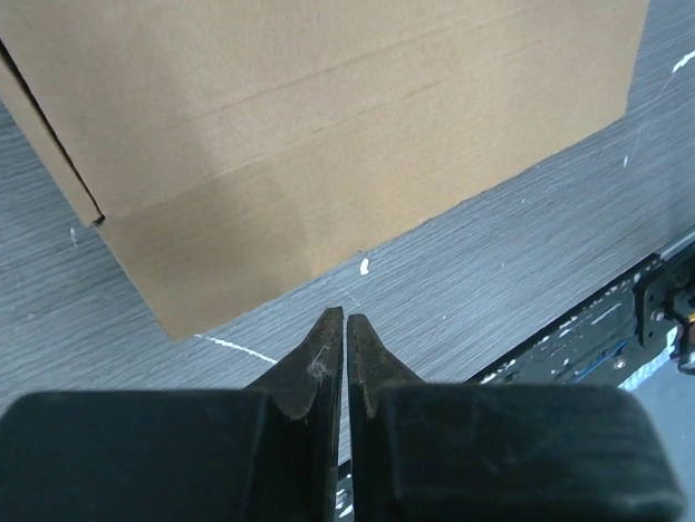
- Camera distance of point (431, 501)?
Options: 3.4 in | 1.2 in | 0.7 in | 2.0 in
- 1.2 in
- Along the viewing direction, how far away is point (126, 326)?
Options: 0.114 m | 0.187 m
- 0.187 m
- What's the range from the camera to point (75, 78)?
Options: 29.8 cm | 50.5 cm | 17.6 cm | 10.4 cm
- 10.4 cm
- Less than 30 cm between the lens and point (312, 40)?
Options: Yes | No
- Yes
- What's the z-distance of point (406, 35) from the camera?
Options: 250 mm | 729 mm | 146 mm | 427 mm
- 146 mm
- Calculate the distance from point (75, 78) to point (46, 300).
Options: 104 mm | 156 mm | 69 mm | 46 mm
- 104 mm
